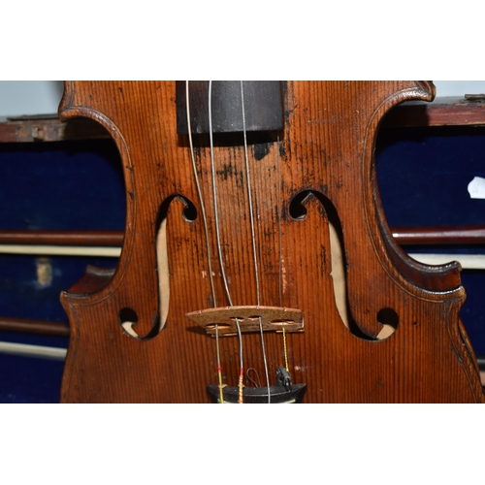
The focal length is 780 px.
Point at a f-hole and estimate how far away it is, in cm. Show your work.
Position in the image: (339, 268)
Endpoints: (303, 190), (378, 339)
Size in pixels = sqrt((378 - 303)^2 + (339 - 190)^2) = 167 px
True size ≈ 7.7 cm
Depth = focal length * true size / size in pixels = 780 * 7.7 / 167 = 36.0 cm
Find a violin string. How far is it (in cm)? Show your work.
Position in the image: (252, 235)
Endpoints: (241, 83), (270, 401)
Size in pixels = sqrt((270 - 241)^2 + (401 - 83)^2) = 319 px
True size ≈ 14.2 cm
Depth = focal length * true size / size in pixels = 780 * 14.2 / 319 = 34.7 cm
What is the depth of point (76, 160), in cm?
46.6
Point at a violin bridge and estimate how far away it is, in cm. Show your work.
Position in the image: (247, 319)
Endpoints: (188, 317), (303, 319)
Size in pixels = sqrt((303 - 188)^2 + (319 - 317)^2) = 115 px
True size ≈ 5.0 cm
Depth = focal length * true size / size in pixels = 780 * 5.0 / 115 = 33.9 cm
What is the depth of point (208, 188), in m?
0.340
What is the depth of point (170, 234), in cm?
35.3
